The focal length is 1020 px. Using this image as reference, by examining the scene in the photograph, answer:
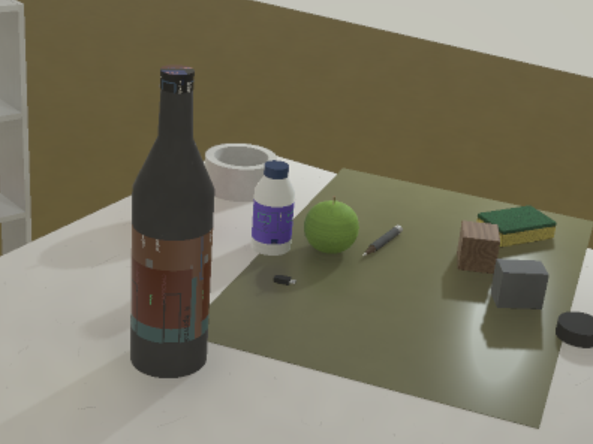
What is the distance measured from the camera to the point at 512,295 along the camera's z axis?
1.173 metres

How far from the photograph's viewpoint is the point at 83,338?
1.060 meters

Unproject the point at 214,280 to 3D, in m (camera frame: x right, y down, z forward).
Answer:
(-0.094, 0.068, 1.193)

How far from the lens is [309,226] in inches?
49.31

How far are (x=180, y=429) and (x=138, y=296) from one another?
0.134 m

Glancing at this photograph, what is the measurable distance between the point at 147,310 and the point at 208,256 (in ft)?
0.253

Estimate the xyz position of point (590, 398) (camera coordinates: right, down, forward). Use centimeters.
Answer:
(30.0, 18.0, 102.3)

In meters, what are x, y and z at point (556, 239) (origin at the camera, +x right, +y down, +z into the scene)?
(0.352, 0.024, 1.365)

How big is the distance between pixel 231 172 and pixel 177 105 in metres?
0.474

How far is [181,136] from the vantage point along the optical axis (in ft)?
3.031

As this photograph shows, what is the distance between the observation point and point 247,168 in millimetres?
1387

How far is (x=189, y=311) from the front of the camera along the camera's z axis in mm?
980

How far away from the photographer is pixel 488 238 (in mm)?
1244

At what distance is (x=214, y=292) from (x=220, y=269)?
5.5cm

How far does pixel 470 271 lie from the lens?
126.0 centimetres

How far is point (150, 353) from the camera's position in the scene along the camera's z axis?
99.5 centimetres
